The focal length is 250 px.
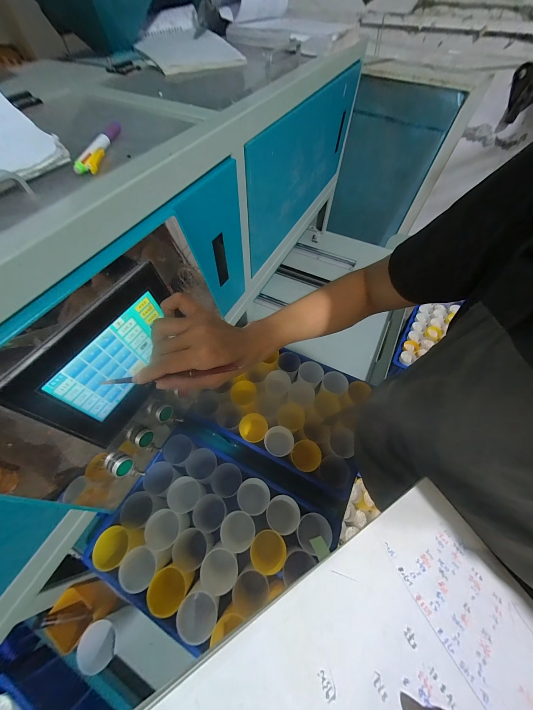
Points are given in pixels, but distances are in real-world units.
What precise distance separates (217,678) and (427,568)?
165 mm

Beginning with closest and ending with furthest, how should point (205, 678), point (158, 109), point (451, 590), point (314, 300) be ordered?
point (205, 678)
point (451, 590)
point (314, 300)
point (158, 109)

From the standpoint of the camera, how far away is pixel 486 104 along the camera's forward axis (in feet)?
3.019

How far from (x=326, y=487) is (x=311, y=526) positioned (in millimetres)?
88

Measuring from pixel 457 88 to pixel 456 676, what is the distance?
150.6 cm

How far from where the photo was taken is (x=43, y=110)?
388 mm

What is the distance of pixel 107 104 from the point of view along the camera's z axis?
0.407 meters

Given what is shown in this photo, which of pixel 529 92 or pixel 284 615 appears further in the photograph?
pixel 529 92

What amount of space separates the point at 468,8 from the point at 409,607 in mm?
1577

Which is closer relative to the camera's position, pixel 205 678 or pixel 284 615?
pixel 205 678

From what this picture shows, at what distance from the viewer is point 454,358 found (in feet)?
0.699

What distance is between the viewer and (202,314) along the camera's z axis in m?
0.271

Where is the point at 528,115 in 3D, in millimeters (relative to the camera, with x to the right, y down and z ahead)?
(965, -881, 903)

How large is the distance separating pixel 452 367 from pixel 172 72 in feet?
2.341

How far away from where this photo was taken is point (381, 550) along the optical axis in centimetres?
19.1

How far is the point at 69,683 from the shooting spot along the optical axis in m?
0.405

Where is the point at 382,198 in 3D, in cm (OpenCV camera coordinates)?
(57.4, -77.4, 121.6)

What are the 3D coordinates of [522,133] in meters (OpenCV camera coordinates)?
(0.993, -0.861, 0.955)

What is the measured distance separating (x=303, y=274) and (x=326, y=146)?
39.4cm

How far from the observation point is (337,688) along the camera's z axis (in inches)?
5.18

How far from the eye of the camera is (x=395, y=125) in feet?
3.306

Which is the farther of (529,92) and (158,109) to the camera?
(529,92)

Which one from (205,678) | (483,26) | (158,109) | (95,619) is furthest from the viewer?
(483,26)
